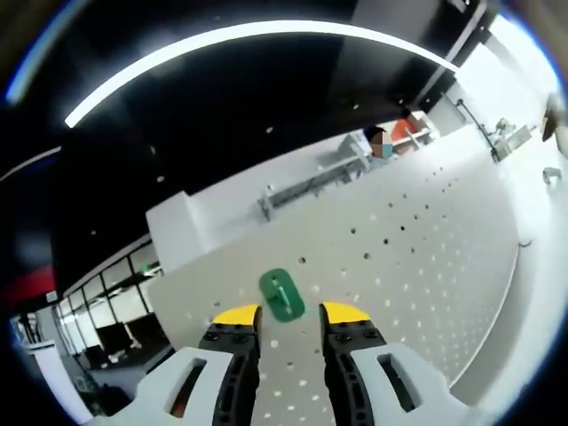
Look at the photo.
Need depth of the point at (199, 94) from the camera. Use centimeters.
Approximately 137.5 cm.
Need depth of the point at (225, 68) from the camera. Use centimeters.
Approximately 126.8 cm.
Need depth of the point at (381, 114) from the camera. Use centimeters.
Approximately 311.6 cm.
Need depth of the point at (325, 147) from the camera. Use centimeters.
Approximately 313.6 cm.
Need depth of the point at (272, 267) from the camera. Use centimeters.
Approximately 14.2 cm.
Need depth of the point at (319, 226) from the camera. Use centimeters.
Approximately 15.4 cm.
